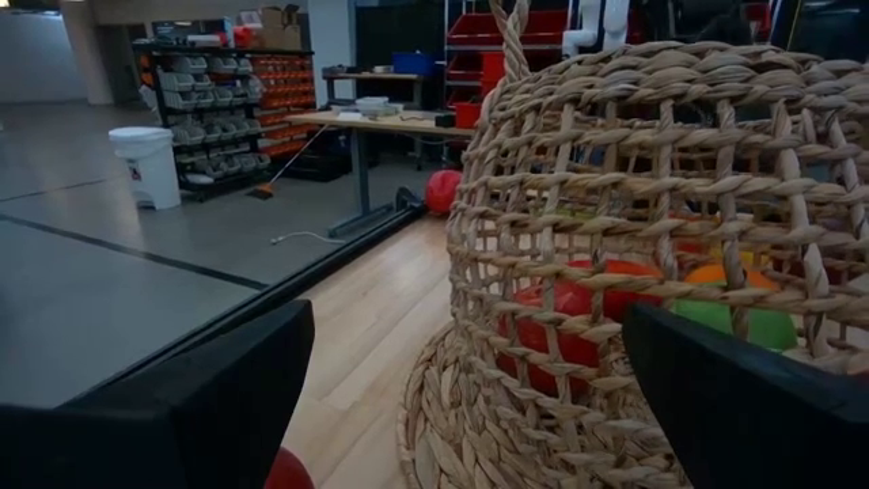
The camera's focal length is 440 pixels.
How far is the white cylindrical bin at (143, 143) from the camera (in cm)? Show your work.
Physical span: about 52.4 cm
Edges: (139, 127), (149, 205)
Apparent span = sqrt((149 - 139)^2 + (205 - 127)^2) = 79 px
Depth = focal length * physical span / apparent span = 440 * 52.4 / 79 = 291.8 cm
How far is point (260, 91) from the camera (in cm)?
360.4
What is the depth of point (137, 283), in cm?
212.8
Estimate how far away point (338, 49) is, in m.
4.193
